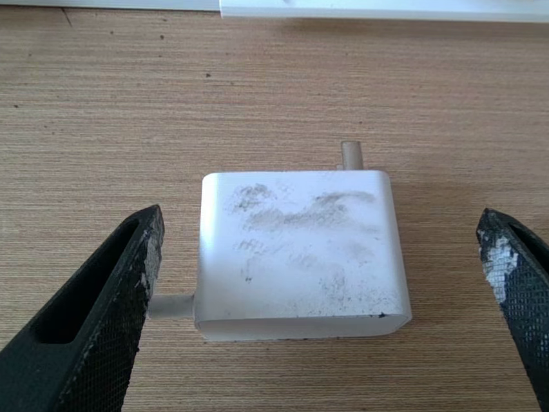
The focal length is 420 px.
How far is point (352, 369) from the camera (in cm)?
14.5
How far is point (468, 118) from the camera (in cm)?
18.9
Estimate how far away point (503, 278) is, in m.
0.100
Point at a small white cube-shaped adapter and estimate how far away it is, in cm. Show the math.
Pixel: (301, 278)
Opposite edges: (199, 256), (401, 253)
Size in pixels = sqrt((401 - 199)**2 + (256 - 253)**2) = 202 px
Real size ~ 5.7 cm
Distance from the camera = focal length * real size / size in pixels = 420 * 5.7 / 202 = 11.9 cm
